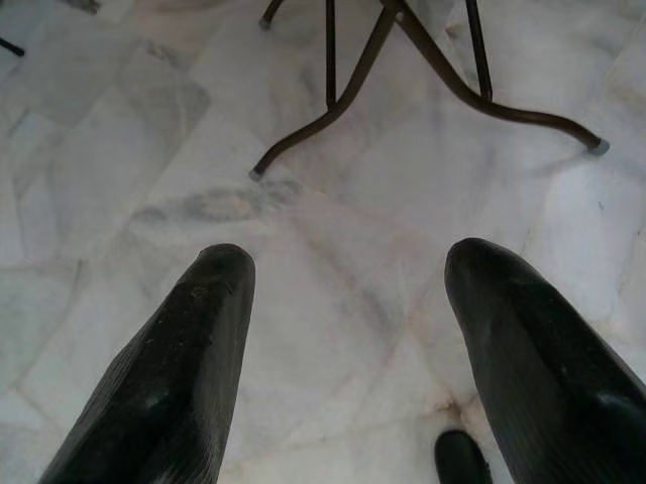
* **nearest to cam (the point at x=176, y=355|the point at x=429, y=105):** point at x=176, y=355
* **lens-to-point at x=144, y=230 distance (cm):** 90.4
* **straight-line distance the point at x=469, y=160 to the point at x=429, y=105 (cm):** 15.4
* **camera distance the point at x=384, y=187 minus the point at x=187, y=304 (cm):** 74.1
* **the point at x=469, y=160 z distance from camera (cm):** 78.8
